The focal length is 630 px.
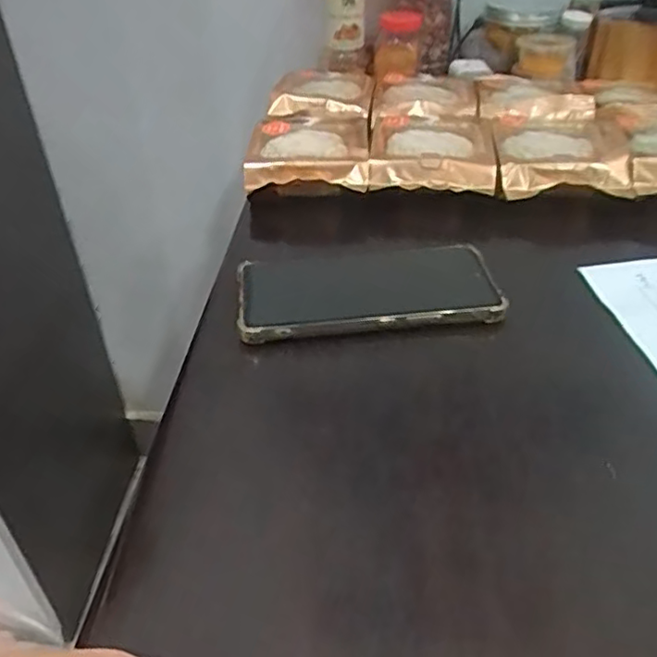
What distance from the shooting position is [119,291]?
43.99 inches

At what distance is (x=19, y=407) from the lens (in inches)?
45.13

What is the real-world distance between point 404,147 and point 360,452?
29.1 centimetres

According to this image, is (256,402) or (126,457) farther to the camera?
(126,457)

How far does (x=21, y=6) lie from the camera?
0.95 metres

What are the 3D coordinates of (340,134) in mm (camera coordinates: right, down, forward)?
(10, -166, 539)

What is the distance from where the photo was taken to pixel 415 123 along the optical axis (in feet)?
1.83

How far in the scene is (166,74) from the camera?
0.91 m

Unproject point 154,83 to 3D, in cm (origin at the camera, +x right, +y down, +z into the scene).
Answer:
(-25.5, -36.0, 92.3)

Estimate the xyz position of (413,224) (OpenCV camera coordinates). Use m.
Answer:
(0.067, -0.083, 0.500)

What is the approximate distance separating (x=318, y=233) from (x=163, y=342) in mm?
699

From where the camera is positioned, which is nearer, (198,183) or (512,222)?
(512,222)

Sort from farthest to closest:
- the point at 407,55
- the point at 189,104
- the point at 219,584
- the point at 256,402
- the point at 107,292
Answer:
the point at 107,292 → the point at 189,104 → the point at 407,55 → the point at 256,402 → the point at 219,584

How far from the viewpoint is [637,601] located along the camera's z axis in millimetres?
244

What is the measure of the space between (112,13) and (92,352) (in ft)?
1.84

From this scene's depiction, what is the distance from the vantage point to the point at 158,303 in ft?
3.60

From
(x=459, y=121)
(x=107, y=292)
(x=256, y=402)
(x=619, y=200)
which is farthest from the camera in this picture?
(x=107, y=292)

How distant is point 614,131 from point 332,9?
13.58 inches

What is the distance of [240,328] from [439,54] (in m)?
0.54

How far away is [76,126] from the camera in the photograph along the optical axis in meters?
1.01

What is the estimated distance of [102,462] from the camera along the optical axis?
117.8cm

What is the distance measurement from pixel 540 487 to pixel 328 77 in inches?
21.20

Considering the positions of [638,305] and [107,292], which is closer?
[638,305]
